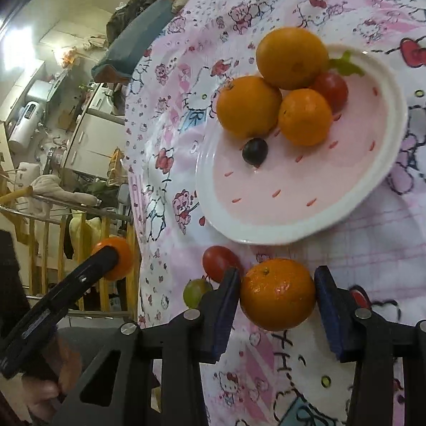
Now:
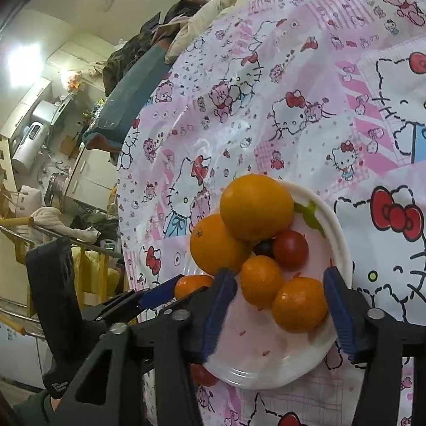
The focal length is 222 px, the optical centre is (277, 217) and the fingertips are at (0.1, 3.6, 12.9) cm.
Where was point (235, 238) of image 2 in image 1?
[270, 86]
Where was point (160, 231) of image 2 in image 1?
[174, 131]
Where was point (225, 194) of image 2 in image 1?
[261, 46]
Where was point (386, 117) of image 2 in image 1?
[400, 7]
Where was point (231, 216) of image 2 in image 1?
[269, 59]
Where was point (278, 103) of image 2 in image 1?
[302, 3]
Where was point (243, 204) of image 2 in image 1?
[283, 44]
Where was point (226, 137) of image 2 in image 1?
[248, 41]
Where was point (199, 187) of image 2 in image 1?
[220, 80]
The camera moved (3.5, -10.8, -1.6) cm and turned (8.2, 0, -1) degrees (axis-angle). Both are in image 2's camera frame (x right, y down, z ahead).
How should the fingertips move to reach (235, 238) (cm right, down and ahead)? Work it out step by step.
In image 1: (270, 86)
Lens distortion: too large to triangulate
Depth ≈ 20.3 cm
Right of the camera = (x − centre x) × depth ÷ focal length = (235 − 277) × 20.3 ÷ 222 = -3.8 cm
Down from the camera = (y − centre y) × depth ÷ focal length = (238 − 217) × 20.3 ÷ 222 = 1.9 cm
From the fingertips = (right, down, depth) − fingertips = (-3.8, 1.9, 20.3) − (0.1, 3.6, 12.9) = (-3.9, -1.7, 7.4) cm
Between the fingers? no
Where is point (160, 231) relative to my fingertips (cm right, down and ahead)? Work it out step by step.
In image 1: (174, 131)
Lens distortion: too large to triangulate
Depth ≈ 31.3 cm
Right of the camera ≈ -18.3 cm
Down from the camera ≈ 2.2 cm
From the fingertips = (right, down, depth) − fingertips = (-18.3, 2.2, 31.3) − (0.1, 3.6, 12.9) = (-18.4, -1.4, 18.4) cm
Between the fingers? no
